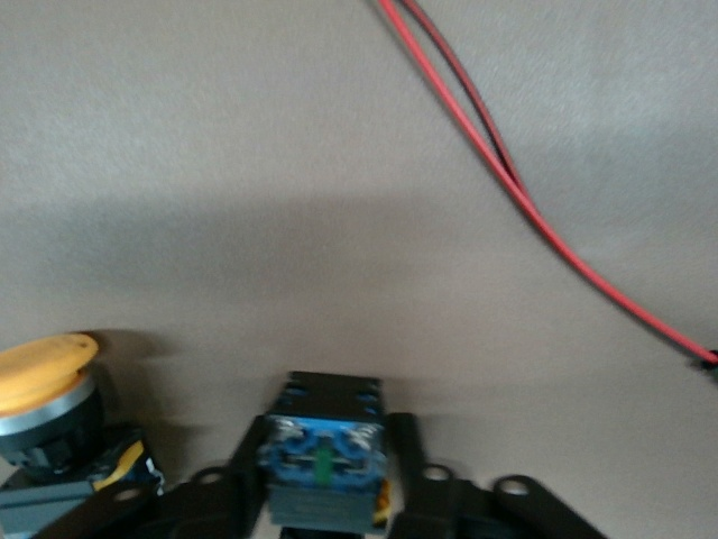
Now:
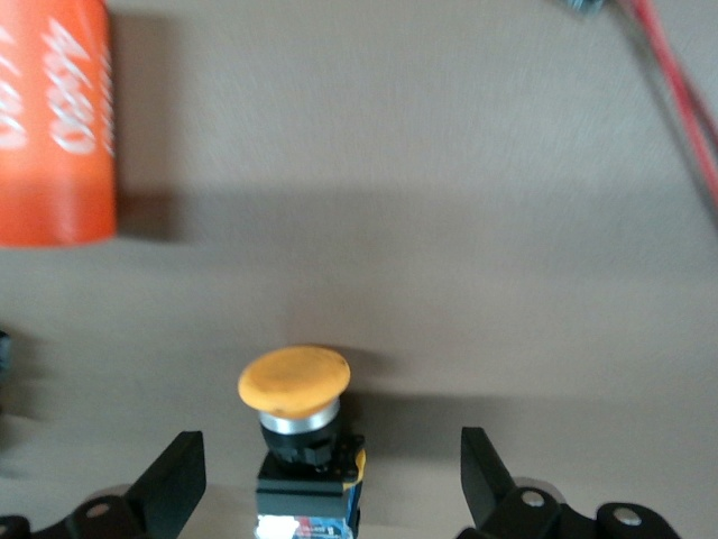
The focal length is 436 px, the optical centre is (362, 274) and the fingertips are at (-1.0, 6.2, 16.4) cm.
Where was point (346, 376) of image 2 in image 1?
[76, 358]
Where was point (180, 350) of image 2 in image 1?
out of view
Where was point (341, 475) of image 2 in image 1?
[89, 473]
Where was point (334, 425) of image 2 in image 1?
[77, 416]
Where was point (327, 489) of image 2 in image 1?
[73, 492]
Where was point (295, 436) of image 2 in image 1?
[15, 436]
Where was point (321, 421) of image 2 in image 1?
[49, 414]
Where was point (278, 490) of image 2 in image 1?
[20, 502]
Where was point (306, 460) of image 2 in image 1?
[40, 463]
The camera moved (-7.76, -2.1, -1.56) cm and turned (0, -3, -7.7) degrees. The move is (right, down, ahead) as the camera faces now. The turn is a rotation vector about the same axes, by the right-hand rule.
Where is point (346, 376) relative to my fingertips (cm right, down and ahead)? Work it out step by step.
Match in image 1: (76, 358)
Lens distortion: small
Corrected for the turn = (76, 358) rotated by (0, 3, 7.7) degrees = (99, 319)
Parallax in x = 99 - 346 = -247 px
Pixels from centre = 99 - 362 = -263 px
Depth = (focal length × move right - pixels from centre × move ahead) / parallax = (436 × (-7.76) - (-263) × (-1.56)) / (-247) = (-3383.36 - 410.28) / (-247) = -3793.64 / (-247) = 15.4 cm
Right of the camera = (x - centre x) × depth / focal length = (346 - 362) × 15.4 / 436 = -0.6 cm
Down from the camera = (y - centre y) × depth / focal length = (376 - 274) × 15.4 / 436 = 3.6 cm
Offset = (right, down, depth) - fingertips = (-0.6, 3.6, 15.4) - (-1.0, 6.2, 16.4) = (0.4, -2.6, -1.0) cm
Between the fingers? no
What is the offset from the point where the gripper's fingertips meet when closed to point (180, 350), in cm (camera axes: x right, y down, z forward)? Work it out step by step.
Match in image 1: out of view, so can't triangulate
Depth ≈ 17.8 cm
Right of the camera = (x - centre x) × depth / focal length = (180 - 362) × 17.8 / 436 = -7.4 cm
Down from the camera = (y - centre y) × depth / focal length = (350 - 274) × 17.8 / 436 = 3.1 cm
Offset = (right, down, depth) - fingertips = (-7.4, 3.1, 17.8) - (-1.0, 6.2, 16.4) = (-6.4, -3.1, 1.4) cm
Between the fingers? no
